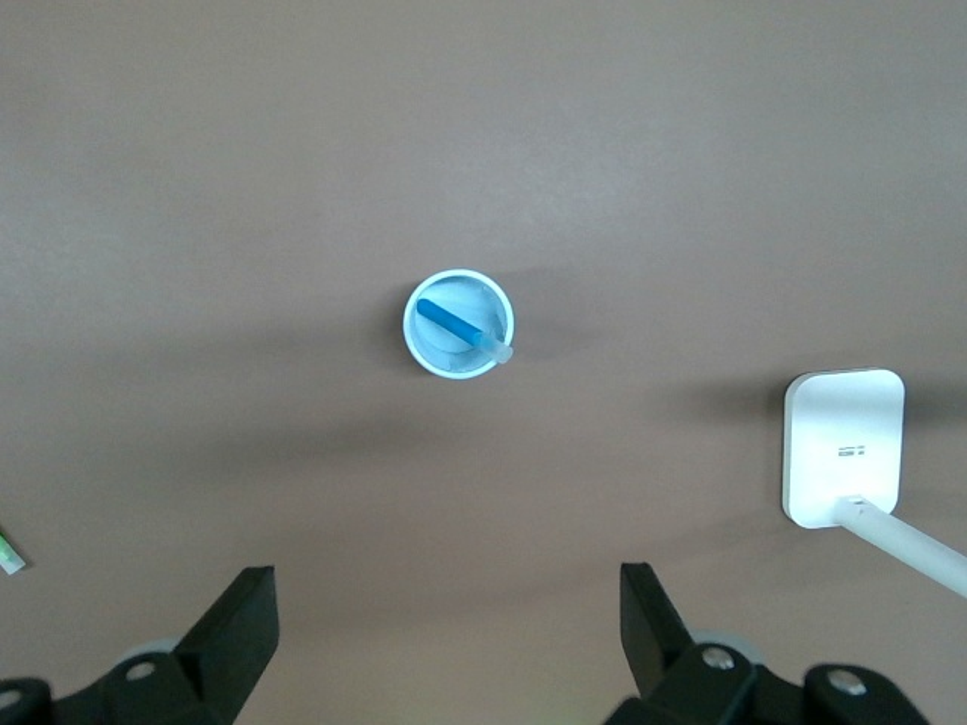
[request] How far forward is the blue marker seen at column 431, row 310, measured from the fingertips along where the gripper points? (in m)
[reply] 0.384m.
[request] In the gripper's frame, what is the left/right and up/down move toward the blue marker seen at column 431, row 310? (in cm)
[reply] 3.7cm to the left / 6.6cm up.
